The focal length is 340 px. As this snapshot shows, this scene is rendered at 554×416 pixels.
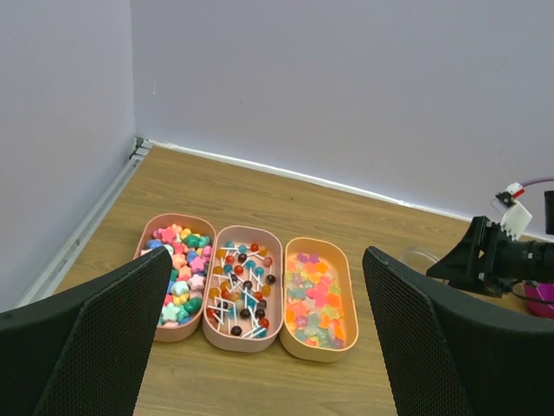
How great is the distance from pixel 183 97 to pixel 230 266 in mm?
379

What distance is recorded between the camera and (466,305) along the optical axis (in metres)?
0.082

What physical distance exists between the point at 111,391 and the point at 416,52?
67.3 centimetres

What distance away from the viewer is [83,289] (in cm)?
9.6

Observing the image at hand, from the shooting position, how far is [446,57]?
602mm

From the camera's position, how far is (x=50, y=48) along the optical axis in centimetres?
40.3

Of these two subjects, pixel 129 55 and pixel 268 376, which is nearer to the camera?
pixel 268 376

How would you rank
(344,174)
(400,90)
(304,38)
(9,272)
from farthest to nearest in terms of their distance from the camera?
(344,174)
(400,90)
(304,38)
(9,272)

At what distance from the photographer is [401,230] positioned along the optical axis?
0.704 meters

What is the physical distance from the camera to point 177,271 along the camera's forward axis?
0.470 meters

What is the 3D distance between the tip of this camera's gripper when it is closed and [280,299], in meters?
0.333

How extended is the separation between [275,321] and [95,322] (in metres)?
0.389

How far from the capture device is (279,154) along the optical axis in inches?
29.62

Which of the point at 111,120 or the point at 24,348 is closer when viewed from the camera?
the point at 24,348

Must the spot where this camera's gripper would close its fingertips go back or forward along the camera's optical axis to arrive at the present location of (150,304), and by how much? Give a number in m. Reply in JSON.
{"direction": "back", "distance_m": 0.023}

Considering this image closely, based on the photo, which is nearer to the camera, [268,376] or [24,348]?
[24,348]

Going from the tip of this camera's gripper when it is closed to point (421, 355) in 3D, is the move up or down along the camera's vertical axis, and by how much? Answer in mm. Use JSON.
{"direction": "down", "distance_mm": 20}

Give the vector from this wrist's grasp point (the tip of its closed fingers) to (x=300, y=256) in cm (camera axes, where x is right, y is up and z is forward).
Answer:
(4.2, -5.5, 41.4)

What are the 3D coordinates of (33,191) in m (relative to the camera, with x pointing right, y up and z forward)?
(-0.315, 0.026, 0.429)

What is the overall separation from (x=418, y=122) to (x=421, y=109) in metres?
0.027

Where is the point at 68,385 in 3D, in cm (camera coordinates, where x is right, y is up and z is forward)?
(-4.9, -4.0, 7.8)

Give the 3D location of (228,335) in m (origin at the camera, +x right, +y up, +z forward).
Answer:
(-0.060, -0.148, 0.406)

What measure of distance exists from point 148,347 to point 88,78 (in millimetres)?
509

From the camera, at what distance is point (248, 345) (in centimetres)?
41.5

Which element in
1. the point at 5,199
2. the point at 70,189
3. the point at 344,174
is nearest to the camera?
the point at 5,199

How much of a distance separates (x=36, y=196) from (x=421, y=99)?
660 mm

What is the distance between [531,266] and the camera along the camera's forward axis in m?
0.443
